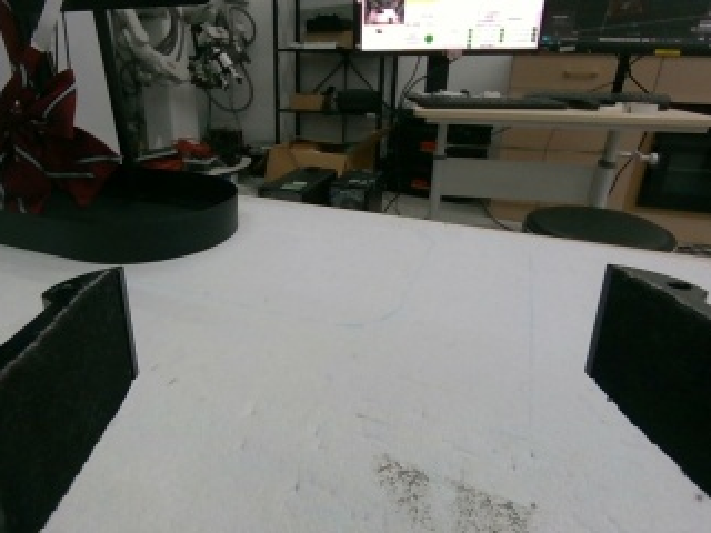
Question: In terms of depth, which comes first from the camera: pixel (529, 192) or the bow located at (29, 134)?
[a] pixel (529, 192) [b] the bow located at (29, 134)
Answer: b

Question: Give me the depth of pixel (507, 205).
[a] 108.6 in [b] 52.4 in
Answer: a

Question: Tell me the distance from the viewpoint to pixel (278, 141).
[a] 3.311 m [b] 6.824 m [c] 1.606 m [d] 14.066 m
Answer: a

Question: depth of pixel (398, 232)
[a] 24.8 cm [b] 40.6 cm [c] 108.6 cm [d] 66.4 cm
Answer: b

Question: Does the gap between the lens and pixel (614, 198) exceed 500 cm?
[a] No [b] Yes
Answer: a

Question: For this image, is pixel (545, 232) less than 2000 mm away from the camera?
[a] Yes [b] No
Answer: a

